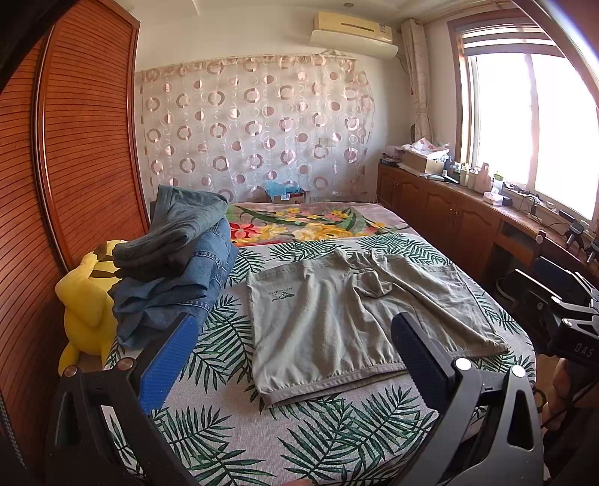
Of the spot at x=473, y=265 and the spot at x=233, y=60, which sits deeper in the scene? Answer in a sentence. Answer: The spot at x=233, y=60 is further away.
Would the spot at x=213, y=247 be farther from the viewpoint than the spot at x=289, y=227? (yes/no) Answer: no
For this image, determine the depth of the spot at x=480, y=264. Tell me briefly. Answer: Around 1119 millimeters.
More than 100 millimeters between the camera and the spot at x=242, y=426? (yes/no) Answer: yes
